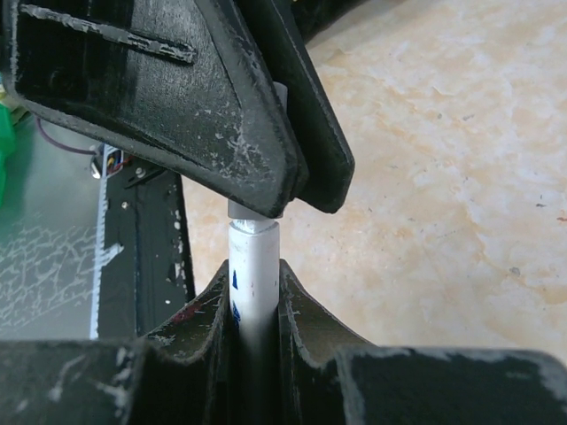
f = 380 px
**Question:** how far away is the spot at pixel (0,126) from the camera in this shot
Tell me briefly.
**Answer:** Somewhere near 0.717 m.

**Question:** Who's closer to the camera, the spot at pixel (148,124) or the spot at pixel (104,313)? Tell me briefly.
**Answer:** Closer: the spot at pixel (148,124)

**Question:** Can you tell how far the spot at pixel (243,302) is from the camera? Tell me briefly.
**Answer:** I'd say 0.096 m.

